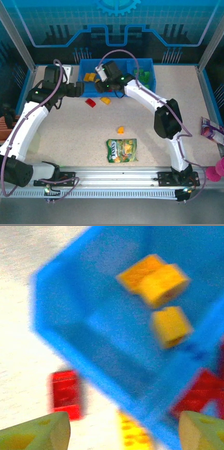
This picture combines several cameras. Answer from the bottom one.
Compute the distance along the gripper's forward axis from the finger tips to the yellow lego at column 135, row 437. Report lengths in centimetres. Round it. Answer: Around 8 centimetres forward.
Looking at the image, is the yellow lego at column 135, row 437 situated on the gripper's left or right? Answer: It's right for the yellow lego at column 135, row 437.
